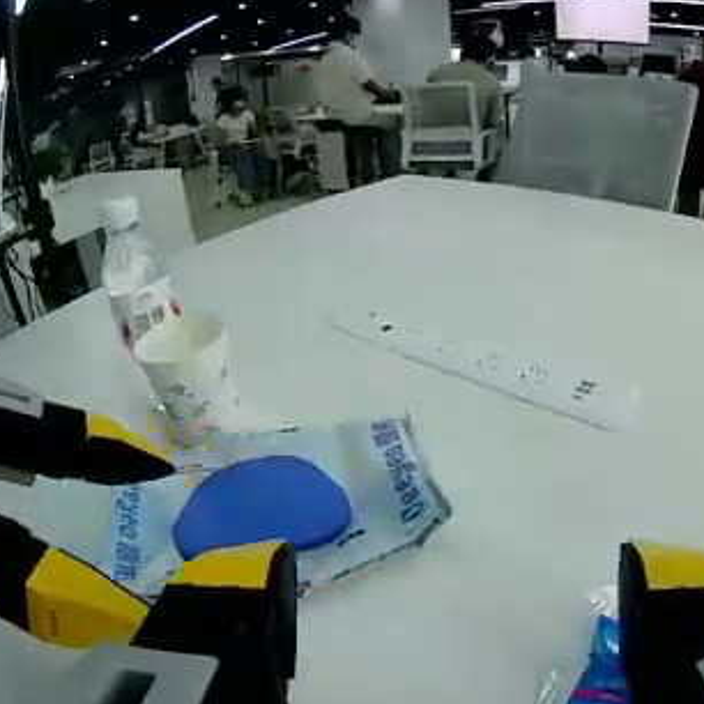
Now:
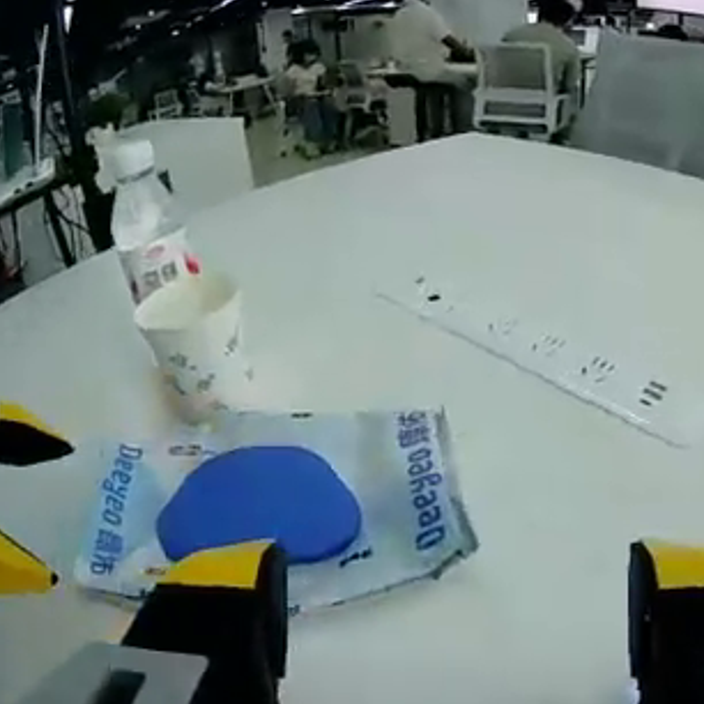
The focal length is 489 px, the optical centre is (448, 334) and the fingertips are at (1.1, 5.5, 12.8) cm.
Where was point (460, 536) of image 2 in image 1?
[436, 508]
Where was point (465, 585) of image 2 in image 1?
[445, 550]
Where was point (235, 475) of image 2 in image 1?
[236, 483]
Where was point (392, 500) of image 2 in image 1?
[376, 488]
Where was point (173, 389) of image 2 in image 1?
[169, 417]
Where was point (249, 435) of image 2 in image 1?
[244, 451]
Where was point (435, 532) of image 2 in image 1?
[416, 507]
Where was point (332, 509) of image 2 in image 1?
[325, 502]
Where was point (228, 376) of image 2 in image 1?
[220, 402]
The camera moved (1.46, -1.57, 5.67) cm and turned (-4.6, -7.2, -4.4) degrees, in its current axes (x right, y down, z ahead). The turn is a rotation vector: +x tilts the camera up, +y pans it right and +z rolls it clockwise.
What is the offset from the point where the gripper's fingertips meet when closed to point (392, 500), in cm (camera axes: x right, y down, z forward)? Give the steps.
Match in image 1: (376, 488)
Lens distortion: small
With the camera's turn undone = (376, 488) rotated by (4.6, 7.2, 4.4) degrees = (429, 441)
Parallax in y = 441 − 500 = -59 px
Pixels from centre = 441 − 334 = 107 px
Depth = (focal length × move down − pixels from centre × move ahead) ÷ parallax = (489 × (-1.57) − 107 × 5.67) ÷ (-59) = (-767.73 − 606.69) ÷ (-59) = -1374.42 ÷ (-59) = 23.3 cm
Right of the camera ≈ -2.8 cm
Down from the camera ≈ 8.3 cm
From the fingertips = (right, down, depth) − fingertips = (-2.8, 8.3, 23.3) − (1.1, 5.5, 12.8) = (-3.9, 2.8, 10.5) cm
If I closed now, would that point be between the fingertips? no
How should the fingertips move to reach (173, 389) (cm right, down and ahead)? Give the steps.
Match in image 1: (169, 417)
Lens distortion: too large to triangulate
Depth by eye ≈ 28.4 cm
Right of the camera ≈ -18.1 cm
Down from the camera ≈ 3.7 cm
From the fingertips = (right, down, depth) − fingertips = (-18.1, 3.7, 28.4) − (1.1, 5.5, 12.8) = (-19.2, -1.8, 15.6) cm
If I closed now, would that point be between the fingertips? no
